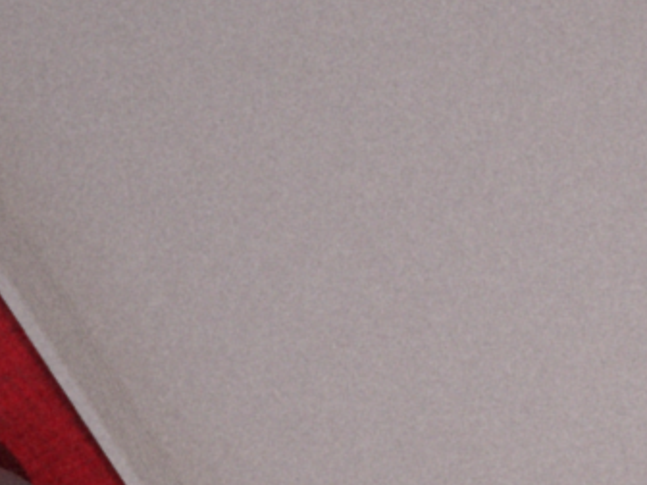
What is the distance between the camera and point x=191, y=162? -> I'd estimate 10 in.
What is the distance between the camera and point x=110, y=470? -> I'd estimate 12 in.
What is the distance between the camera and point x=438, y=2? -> I'd estimate 9 in.
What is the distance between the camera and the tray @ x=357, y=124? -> I'd estimate 10 in.
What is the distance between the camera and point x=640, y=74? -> I'd estimate 9 in.
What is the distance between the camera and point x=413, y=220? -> I'd estimate 10 in.
